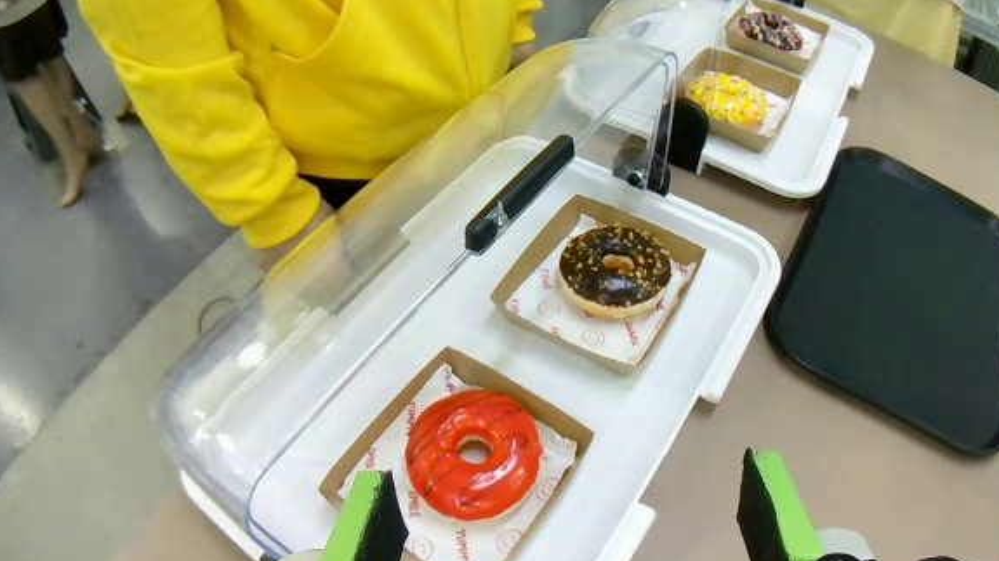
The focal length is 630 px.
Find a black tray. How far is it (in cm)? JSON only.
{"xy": [897, 303], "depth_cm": 52.9}
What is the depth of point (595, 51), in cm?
43.8
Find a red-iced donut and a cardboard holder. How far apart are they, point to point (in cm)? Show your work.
Red-iced donut: at (464, 488), depth ≈ 38.4 cm
Cardboard holder: at (685, 250), depth ≈ 53.9 cm
Difference across the image ≈ 24.0 cm
Depth difference = 53.9 − 38.4 = 15.5 cm
Distance = √(difference across the image² + depth difference²) = √(24.0² + 15.5²) = 28.6 cm
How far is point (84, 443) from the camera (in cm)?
135.9
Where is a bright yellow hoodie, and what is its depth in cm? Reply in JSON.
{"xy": [299, 14], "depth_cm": 47.4}
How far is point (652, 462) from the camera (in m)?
0.427
